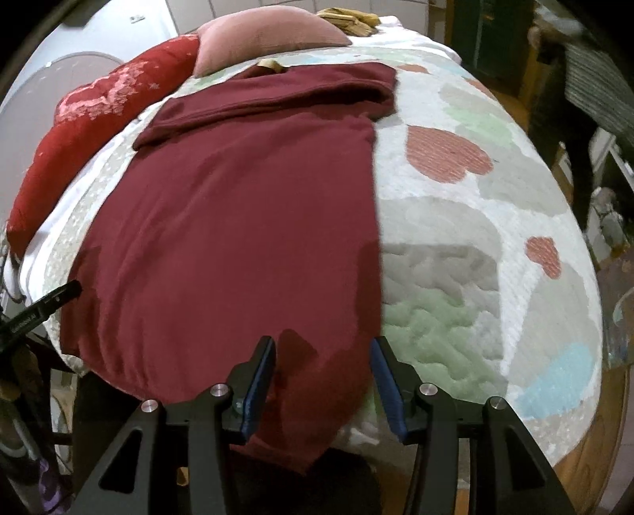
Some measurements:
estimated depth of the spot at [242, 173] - 19 centimetres
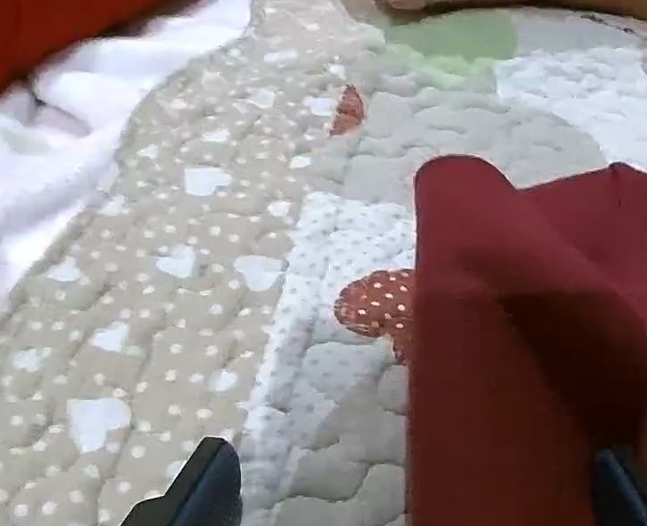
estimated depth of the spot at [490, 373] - 11 centimetres
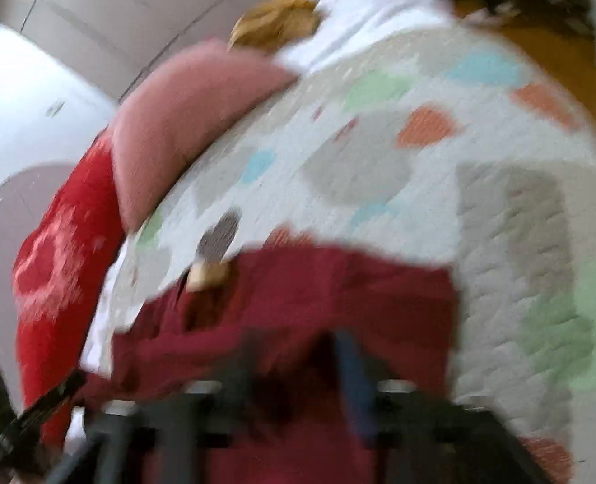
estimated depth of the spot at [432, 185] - 20 centimetres
